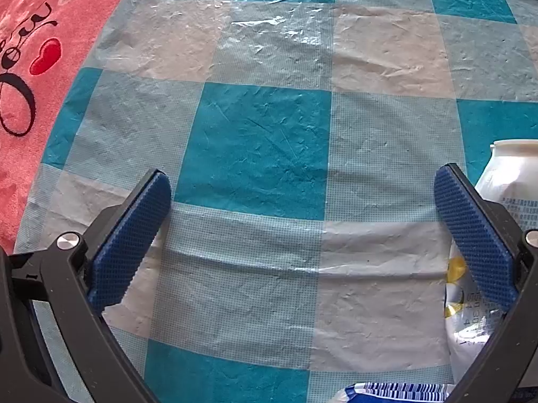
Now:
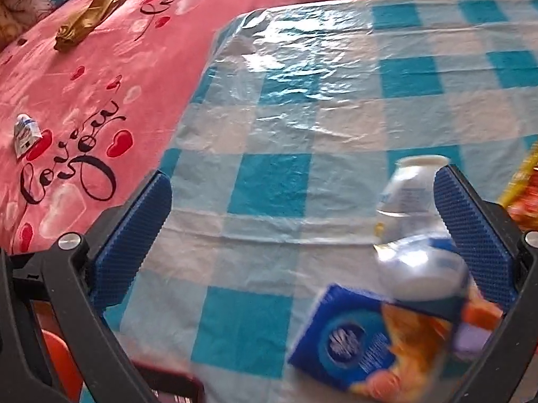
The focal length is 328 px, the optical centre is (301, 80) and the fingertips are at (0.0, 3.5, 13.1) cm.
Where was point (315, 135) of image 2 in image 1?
[336, 59]
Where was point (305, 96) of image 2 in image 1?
out of view
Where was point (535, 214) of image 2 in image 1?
out of view
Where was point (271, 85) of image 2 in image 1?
out of view
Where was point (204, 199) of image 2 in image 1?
[134, 167]
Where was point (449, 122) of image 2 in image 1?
[531, 67]
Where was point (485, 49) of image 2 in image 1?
out of view
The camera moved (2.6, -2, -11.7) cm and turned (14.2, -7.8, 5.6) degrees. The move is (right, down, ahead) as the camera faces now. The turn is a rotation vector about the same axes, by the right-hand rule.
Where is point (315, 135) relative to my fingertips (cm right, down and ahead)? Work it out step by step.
Same point in image 1: (336, 59)
Lens distortion: small
With the camera's turn undone = (336, 59) rotated by (-14.2, 7.8, -5.6) degrees = (385, 136)
Disparity in x = 385 - 315 = 70 px
Pixels from centre = 385 - 301 = 84 px
Depth = (focal length * move right - pixels from centre * move ahead) / disparity = (328 * 2.6 - 84 * (-11.7)) / 70 = (852.8 - (-982.8)) / 70 = 1835.6 / 70 = 26.2 cm
Right of the camera = (x - centre x) * depth / focal length = (315 - 301) * 26.2 / 328 = 1.1 cm
Down from the camera = (y - centre y) * depth / focal length = (135 - 80) * 26.2 / 328 = 4.4 cm
From the fingertips = (right, down, depth) - fingertips = (1.1, 4.4, 26.2) - (0.0, 3.5, 13.1) = (1.1, 0.9, 13.1) cm
Is that point where the fingertips would close? no
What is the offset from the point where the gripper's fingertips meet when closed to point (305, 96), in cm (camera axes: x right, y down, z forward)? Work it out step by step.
Same point in image 1: out of view, so can't triangulate
Estimated depth ≈ 30.2 cm
Right of the camera = (x - centre x) * depth / focal length = (305 - 301) * 30.2 / 328 = 0.4 cm
Down from the camera = (y - centre y) * depth / focal length = (96 - 80) * 30.2 / 328 = 1.5 cm
From the fingertips = (right, down, depth) - fingertips = (0.4, 1.5, 30.2) - (0.0, 3.5, 13.1) = (0.4, -2.0, 17.1) cm
Is that point where the fingertips would close? no
